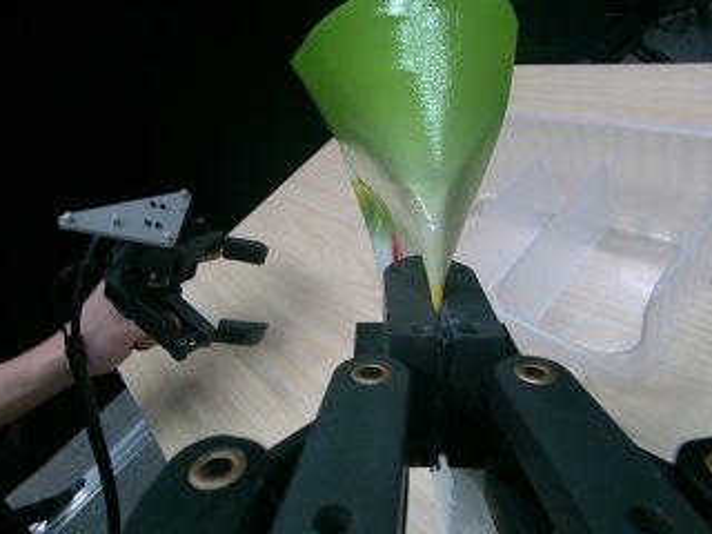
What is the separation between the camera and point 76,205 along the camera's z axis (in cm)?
105.0

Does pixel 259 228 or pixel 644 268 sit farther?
pixel 259 228

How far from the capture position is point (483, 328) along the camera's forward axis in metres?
0.078

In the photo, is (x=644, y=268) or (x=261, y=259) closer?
(x=644, y=268)

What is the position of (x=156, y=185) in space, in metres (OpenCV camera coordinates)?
(-0.460, -0.189, 1.144)

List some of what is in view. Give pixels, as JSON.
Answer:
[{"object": "bag", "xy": [417, 134]}]

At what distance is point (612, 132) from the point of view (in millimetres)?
316

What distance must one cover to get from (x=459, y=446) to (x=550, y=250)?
279 millimetres

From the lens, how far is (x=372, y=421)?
6.2 cm

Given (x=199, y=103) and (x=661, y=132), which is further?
(x=199, y=103)

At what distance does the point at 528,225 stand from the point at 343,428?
1.218 feet

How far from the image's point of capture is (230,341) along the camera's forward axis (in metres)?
0.390

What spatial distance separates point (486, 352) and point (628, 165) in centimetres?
31.2

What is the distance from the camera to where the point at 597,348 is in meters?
0.311

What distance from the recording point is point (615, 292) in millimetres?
331

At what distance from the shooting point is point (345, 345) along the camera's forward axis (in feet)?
1.381

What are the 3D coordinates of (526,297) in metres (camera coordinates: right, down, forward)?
(0.118, 0.021, 0.330)

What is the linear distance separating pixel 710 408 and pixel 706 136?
15.6 centimetres
